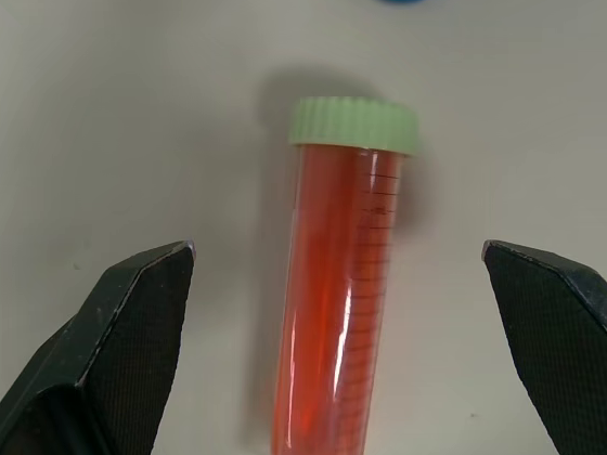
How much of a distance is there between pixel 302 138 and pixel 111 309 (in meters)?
0.070

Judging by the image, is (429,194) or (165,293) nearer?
(165,293)

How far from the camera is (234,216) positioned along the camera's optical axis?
0.444 ft

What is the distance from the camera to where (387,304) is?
5.36 inches

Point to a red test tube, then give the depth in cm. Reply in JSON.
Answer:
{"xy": [343, 303], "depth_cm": 11.8}

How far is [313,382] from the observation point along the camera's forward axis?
12.1cm

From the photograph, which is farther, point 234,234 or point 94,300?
point 234,234

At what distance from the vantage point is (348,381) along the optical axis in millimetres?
121

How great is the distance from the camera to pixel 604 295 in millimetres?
69

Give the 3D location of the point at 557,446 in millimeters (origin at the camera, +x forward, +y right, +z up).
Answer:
(74, 44, -38)

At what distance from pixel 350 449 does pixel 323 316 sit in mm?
41

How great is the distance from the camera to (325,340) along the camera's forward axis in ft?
0.391

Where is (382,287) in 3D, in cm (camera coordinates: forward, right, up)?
(12.2, 2.2, -1.7)

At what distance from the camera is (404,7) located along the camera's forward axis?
130 mm

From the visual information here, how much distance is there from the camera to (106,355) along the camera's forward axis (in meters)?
0.061

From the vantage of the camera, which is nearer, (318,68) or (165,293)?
(165,293)

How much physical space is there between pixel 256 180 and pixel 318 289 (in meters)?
0.040
